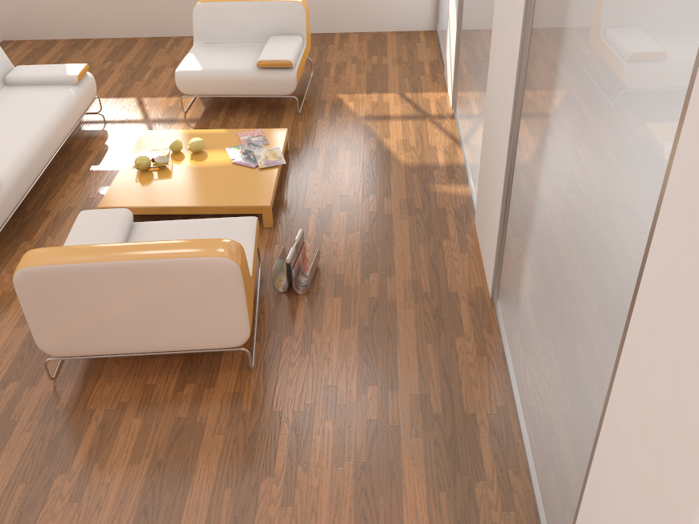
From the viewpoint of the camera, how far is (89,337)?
296 centimetres

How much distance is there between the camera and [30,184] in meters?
4.24

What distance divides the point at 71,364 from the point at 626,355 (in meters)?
2.50

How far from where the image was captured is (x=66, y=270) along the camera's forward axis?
2757 millimetres

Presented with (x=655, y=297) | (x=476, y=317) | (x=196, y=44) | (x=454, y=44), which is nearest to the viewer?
(x=655, y=297)

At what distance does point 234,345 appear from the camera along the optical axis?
9.97 ft

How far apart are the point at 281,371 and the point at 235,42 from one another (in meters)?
3.36

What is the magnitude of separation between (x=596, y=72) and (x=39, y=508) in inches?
94.5

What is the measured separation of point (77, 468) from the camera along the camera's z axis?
2765 mm

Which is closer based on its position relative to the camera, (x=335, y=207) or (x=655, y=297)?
(x=655, y=297)

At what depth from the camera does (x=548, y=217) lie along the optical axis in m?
2.42

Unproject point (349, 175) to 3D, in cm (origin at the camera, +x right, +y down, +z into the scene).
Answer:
(0, -56, 458)

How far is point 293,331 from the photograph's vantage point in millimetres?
3382

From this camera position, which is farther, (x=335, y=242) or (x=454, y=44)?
(x=454, y=44)

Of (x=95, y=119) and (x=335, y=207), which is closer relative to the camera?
(x=335, y=207)

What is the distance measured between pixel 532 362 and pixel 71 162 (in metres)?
3.53

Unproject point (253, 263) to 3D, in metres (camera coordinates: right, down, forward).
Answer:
(-0.44, 0.01, 3.28)

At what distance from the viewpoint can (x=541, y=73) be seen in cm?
251

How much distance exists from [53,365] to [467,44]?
3.10 m

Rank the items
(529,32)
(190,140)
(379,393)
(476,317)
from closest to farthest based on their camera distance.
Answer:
1. (529,32)
2. (379,393)
3. (476,317)
4. (190,140)

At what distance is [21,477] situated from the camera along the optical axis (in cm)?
273

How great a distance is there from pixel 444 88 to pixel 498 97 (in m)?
2.46

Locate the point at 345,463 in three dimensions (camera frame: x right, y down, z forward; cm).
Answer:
(-2, 78, 276)
